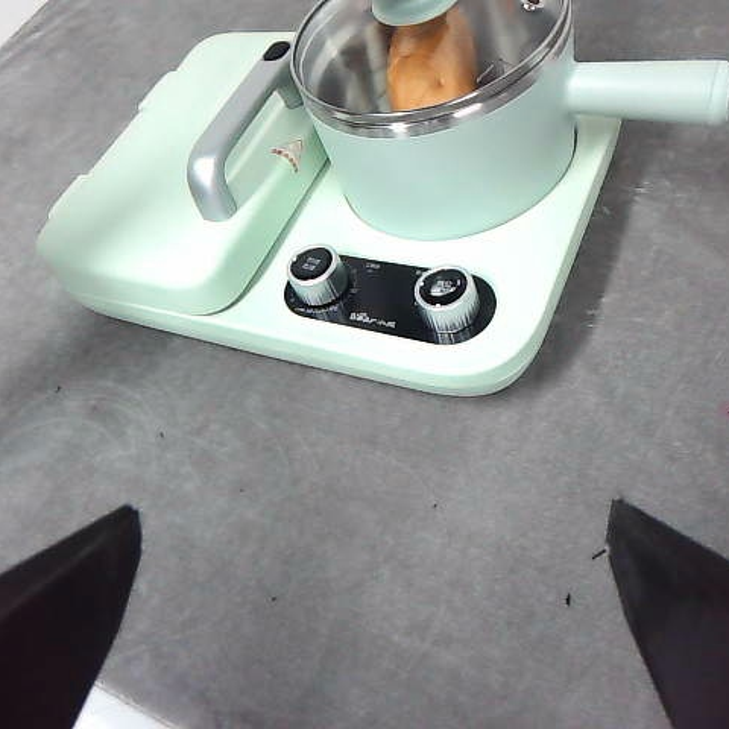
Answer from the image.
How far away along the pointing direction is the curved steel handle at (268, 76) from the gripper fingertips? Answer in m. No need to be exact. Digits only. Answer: 0.37
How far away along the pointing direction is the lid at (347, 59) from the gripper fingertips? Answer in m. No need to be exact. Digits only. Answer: 0.35
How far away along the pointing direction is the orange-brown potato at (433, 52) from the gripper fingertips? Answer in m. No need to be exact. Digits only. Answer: 0.31
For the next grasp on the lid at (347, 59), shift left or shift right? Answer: left
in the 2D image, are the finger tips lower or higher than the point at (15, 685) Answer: higher
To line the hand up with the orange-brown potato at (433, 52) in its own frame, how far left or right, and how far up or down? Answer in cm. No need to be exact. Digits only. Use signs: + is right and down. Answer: 3, -9
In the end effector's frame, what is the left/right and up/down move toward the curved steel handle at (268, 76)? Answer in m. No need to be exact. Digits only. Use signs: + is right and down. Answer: -0.07, -0.08
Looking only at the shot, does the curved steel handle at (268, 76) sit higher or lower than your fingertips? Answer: higher
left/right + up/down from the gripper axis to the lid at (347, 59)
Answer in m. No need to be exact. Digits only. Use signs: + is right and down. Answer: -0.02, -0.09
